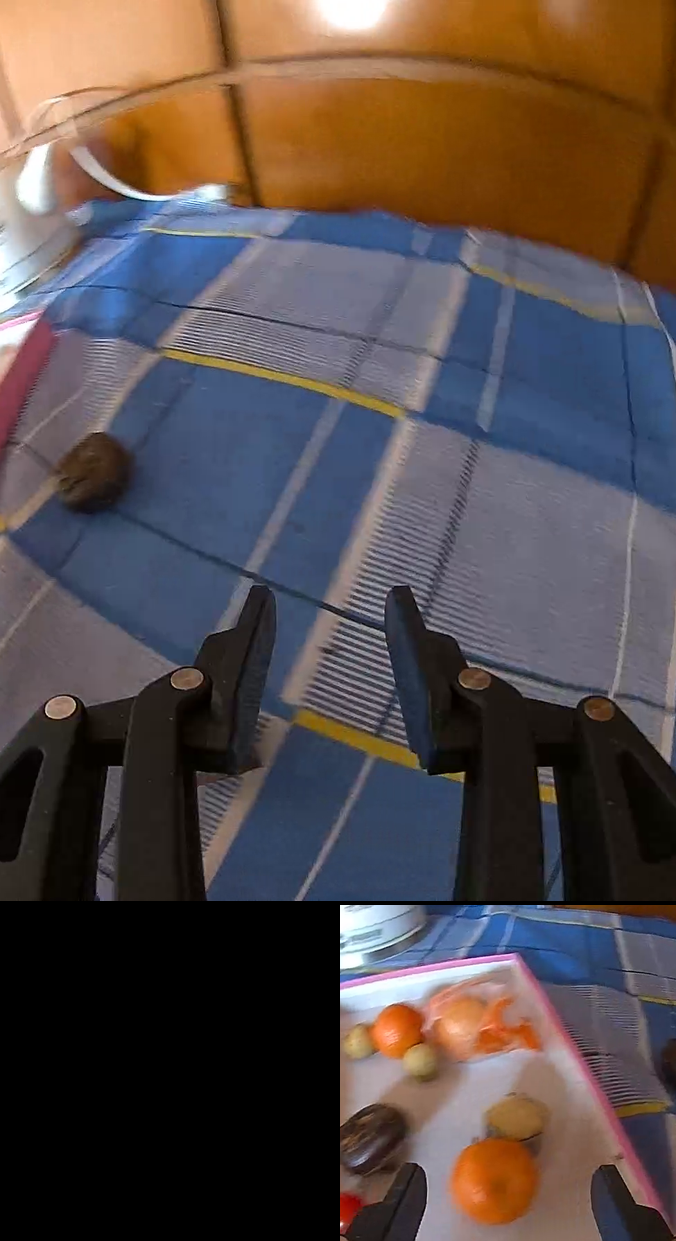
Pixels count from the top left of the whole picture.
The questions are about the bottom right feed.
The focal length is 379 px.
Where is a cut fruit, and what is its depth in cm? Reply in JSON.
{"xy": [518, 1120], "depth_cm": 19.8}
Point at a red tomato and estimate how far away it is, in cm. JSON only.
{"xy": [342, 1210], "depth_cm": 16.2}
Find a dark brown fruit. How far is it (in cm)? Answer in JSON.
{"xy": [367, 1138], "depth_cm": 18.2}
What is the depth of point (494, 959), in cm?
31.7
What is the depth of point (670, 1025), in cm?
31.1
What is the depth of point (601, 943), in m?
0.416
